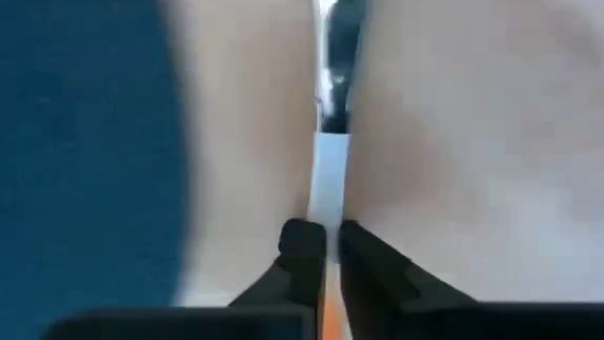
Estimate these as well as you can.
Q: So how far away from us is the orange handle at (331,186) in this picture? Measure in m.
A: 0.094
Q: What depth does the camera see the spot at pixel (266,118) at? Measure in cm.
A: 8.8
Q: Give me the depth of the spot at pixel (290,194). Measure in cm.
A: 9.4
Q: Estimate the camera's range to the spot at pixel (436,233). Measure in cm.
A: 9.3
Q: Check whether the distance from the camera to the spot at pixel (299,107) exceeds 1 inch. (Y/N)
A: Y
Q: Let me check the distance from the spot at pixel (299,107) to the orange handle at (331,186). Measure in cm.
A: 2.3
